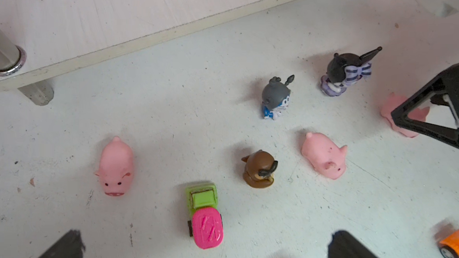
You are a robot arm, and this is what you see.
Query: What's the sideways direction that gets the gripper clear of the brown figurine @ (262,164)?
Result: left
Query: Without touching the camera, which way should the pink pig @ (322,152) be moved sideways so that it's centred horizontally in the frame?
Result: left
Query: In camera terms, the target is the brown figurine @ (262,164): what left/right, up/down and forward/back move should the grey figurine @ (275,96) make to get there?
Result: 0.8 inches left, 2.2 inches down, 1.3 inches back
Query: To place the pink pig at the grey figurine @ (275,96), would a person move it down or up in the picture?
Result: up
